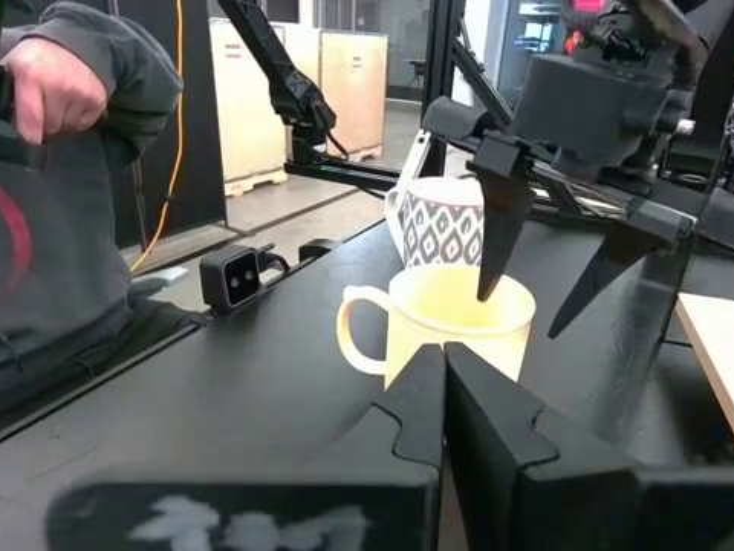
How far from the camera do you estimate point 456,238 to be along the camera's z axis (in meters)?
0.416

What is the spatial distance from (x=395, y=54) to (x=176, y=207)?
100.13 inches

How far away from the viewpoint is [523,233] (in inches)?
25.88

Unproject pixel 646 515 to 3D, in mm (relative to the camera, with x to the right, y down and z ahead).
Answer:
(20, 17, 34)

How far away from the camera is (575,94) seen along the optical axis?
19.0 centimetres

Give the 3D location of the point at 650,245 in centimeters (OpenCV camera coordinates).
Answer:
(13.8, -1.4, 23.2)

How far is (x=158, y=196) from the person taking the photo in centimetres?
287.1

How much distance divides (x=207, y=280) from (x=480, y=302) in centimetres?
24.1

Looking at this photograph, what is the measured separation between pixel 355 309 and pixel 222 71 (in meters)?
3.384

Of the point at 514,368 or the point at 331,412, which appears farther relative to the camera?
the point at 331,412

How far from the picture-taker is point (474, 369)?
8.8 centimetres

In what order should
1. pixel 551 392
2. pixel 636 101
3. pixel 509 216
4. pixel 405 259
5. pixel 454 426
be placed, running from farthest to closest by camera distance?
1. pixel 405 259
2. pixel 551 392
3. pixel 509 216
4. pixel 636 101
5. pixel 454 426

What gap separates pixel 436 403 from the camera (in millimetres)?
74

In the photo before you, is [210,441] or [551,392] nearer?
[210,441]

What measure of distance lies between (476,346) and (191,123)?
10.096ft

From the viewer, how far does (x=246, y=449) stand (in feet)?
0.977

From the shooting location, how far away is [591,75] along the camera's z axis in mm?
185
